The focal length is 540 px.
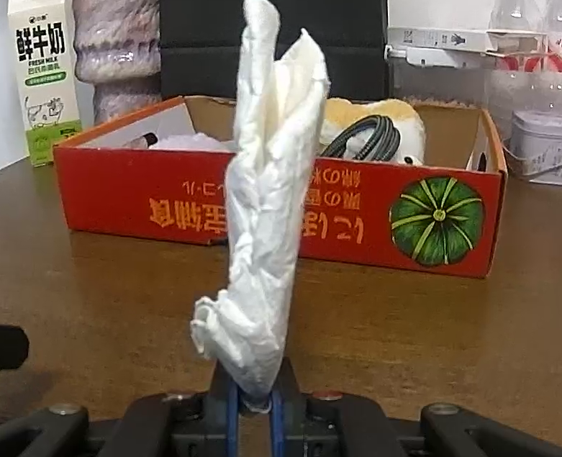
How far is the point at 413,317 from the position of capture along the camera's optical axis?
0.937 ft

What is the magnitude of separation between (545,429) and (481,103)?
404 mm

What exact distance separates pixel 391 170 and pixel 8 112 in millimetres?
718

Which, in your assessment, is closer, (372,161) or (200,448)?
(200,448)

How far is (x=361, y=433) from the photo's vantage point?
0.08 m

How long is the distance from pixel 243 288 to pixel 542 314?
0.24 meters

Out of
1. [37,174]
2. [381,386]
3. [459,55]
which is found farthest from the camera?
[37,174]

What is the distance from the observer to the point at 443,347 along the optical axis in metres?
0.26

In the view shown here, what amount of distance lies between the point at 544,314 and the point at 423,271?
0.08m

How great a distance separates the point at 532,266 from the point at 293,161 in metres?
0.29

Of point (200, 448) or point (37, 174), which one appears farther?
point (37, 174)

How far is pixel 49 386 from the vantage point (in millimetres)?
233

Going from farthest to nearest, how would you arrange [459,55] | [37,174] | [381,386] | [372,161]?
[37,174] > [459,55] > [372,161] > [381,386]

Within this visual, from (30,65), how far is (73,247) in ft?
1.01

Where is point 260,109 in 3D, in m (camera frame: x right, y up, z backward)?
(-0.004, 0.023, -0.102)

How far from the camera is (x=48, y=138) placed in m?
0.60

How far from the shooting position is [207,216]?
0.36 meters

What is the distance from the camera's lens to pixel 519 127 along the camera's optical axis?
510 mm

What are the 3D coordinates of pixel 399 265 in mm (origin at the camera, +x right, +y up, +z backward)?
(75, -23, -334)

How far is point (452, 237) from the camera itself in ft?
1.03

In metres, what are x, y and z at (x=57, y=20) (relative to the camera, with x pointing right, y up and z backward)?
(-0.260, 0.248, -0.558)

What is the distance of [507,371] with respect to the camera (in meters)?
0.24

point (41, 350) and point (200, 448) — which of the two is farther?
point (41, 350)
